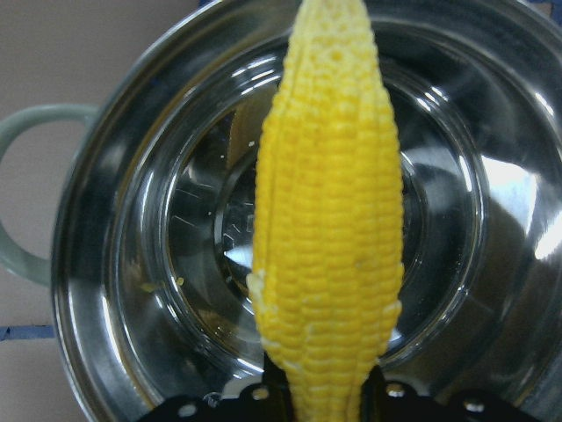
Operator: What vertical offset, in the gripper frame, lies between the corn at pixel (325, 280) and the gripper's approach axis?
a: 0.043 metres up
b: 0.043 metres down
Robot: a
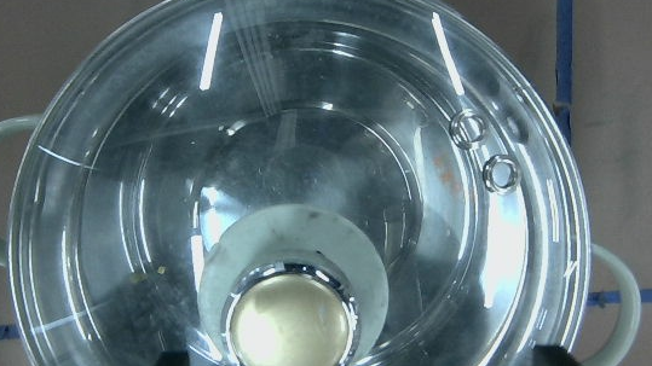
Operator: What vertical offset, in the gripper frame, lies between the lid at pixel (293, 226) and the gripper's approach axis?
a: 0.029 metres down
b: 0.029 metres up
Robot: b
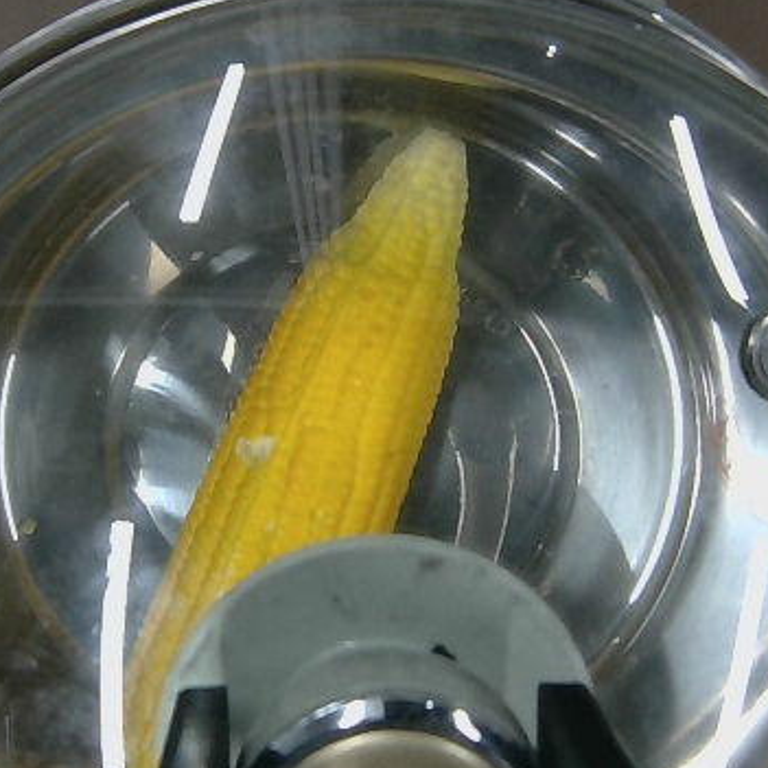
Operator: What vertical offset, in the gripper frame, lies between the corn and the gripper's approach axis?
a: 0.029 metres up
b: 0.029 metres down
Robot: a
